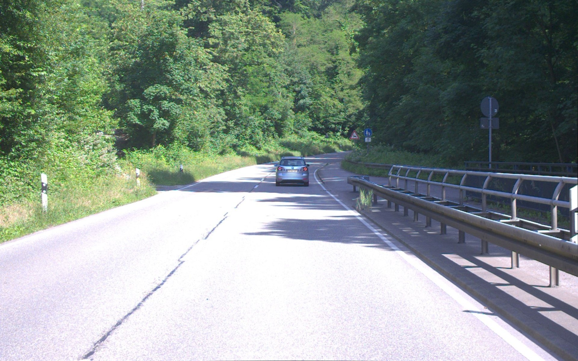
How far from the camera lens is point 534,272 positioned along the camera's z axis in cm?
1302

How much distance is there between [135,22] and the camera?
69131mm

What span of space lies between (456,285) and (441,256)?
2.92 m

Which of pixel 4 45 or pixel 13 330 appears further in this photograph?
pixel 4 45

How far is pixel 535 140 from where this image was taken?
1920 inches

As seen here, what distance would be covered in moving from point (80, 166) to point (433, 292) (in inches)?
1098

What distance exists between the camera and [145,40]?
230 ft

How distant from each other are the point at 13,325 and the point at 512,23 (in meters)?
34.3

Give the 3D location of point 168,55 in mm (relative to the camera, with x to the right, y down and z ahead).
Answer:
(-7194, -7281, 62405)

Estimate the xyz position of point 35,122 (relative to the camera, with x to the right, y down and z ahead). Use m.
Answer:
(-6.82, -1.46, 28.02)

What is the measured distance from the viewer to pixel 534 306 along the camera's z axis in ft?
33.5

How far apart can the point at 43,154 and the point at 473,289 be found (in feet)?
61.2

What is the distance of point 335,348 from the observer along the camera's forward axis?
846cm

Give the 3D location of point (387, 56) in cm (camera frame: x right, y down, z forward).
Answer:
(764, -912, 7857)

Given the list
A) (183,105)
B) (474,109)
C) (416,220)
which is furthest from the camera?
(183,105)

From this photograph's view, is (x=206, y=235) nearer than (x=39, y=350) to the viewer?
No

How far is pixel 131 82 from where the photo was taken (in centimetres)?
6467

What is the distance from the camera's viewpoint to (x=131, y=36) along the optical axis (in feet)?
232

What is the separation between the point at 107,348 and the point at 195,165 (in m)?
56.8

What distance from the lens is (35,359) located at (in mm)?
7957

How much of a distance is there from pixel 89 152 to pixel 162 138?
20709 millimetres

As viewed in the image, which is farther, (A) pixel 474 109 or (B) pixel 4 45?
(A) pixel 474 109

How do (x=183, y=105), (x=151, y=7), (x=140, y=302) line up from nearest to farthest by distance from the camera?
(x=140, y=302)
(x=183, y=105)
(x=151, y=7)
